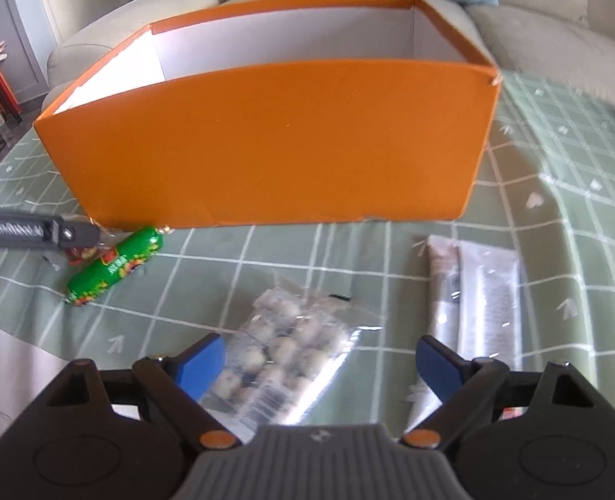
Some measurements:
With point 605,391 as zero, what's the depth of point 48,326? No need to be exact. Don't use digits. Answer: Seven centimetres
What's the depth to the green sausage stick at 113,267? No need to be exact. Don't use digits. Answer: Twenty-two centimetres
Say the depth of point 470,45. No need to be exact. Don't use digits. Answer: Eighteen centimetres
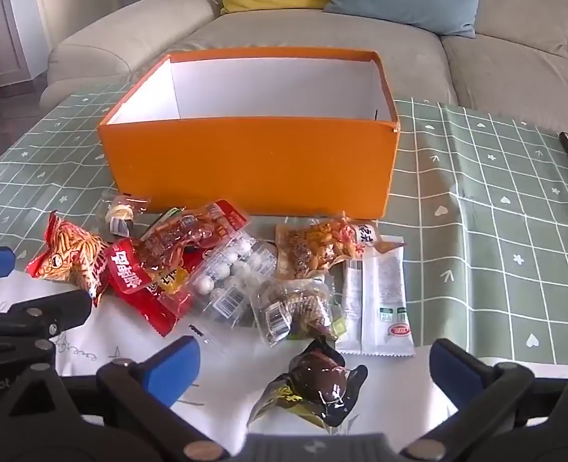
With the dark brown packet at 322,386 as zero, what's the depth of point 76,66? No need to be exact. Don't use digits. Answer: Fifty-nine centimetres
What's the depth to point 442,284? No need to be exact. Don't use digits. Answer: Thirty-two centimetres
Say the depth of point 69,136. No need to be exact. Don't use digits. Answer: Fifty-eight centimetres
